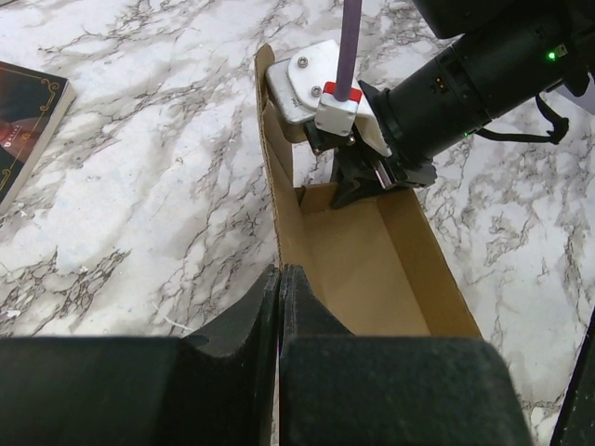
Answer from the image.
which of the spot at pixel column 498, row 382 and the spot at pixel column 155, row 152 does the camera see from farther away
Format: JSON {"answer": "spot at pixel column 155, row 152"}
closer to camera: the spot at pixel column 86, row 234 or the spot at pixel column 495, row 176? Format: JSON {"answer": "spot at pixel column 86, row 234"}
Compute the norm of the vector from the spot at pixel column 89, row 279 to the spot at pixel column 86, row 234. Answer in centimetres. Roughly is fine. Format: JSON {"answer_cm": 4}
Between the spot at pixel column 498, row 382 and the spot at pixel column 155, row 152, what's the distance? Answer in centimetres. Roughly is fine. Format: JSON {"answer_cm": 37}
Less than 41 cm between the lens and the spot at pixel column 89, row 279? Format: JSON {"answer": true}
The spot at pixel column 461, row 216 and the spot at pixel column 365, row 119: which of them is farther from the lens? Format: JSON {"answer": "spot at pixel column 461, row 216"}
